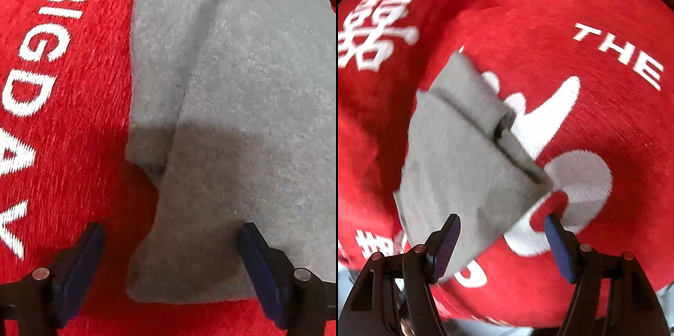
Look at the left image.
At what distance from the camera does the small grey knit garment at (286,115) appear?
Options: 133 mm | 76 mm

133 mm

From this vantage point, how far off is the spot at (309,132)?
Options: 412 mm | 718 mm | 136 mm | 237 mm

136 mm

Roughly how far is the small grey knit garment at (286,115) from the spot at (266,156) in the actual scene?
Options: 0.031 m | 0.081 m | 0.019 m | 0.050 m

0.031 m

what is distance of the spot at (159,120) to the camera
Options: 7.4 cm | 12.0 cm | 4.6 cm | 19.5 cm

12.0 cm

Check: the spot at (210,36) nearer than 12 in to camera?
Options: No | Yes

Yes

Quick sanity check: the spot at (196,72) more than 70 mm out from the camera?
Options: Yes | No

Yes

